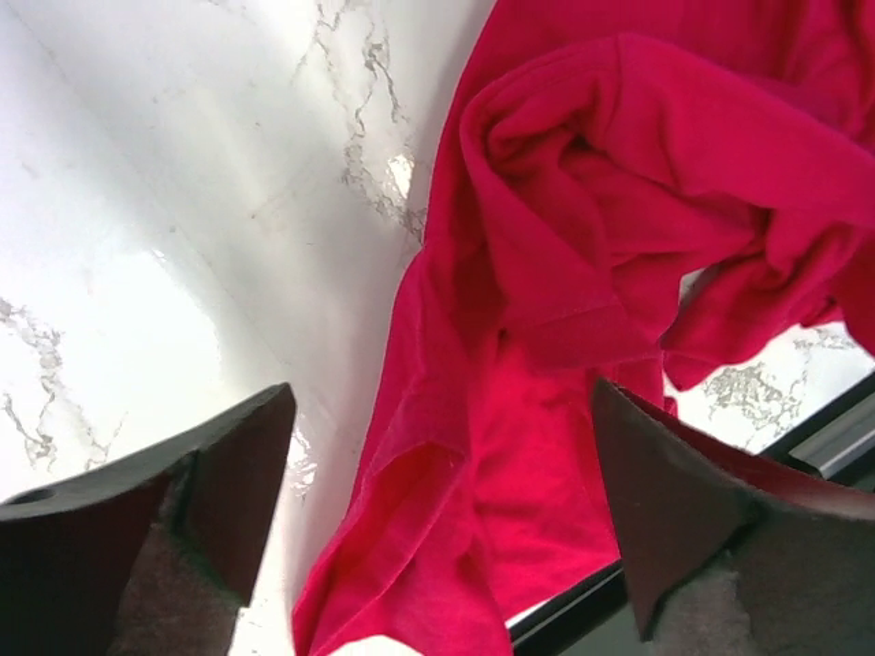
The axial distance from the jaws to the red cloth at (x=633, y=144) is six centimetres.
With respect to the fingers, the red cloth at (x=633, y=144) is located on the right.
